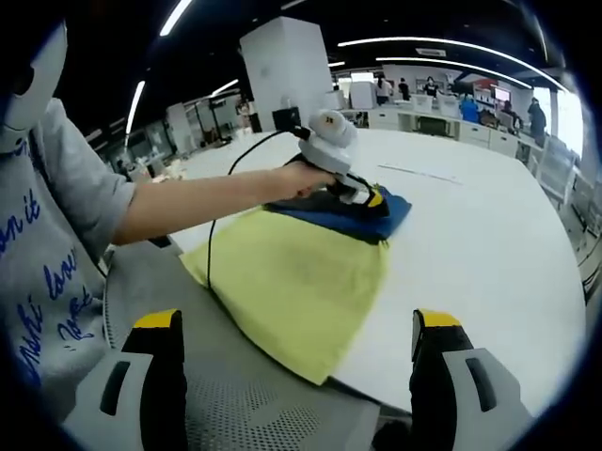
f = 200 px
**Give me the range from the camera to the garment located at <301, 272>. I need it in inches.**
It's 12.2 in away.

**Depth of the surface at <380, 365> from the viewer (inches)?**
Its depth is about 6.7 in.

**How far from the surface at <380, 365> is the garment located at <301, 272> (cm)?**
Approximately 18.5 cm.

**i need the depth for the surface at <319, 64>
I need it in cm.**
Estimated at 252.2 cm.

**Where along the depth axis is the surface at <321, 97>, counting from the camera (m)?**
Roughly 2.769 m.

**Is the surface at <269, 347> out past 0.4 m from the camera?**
no

